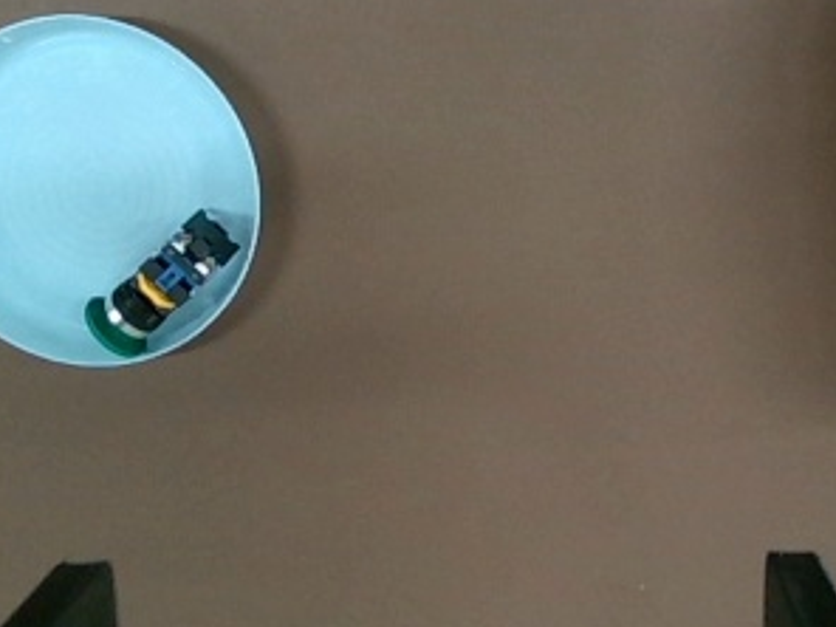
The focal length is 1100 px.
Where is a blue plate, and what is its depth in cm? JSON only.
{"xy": [72, 136], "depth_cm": 57.4}
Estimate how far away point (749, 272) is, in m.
0.570
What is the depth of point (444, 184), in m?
0.569
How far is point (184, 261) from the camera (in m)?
0.545
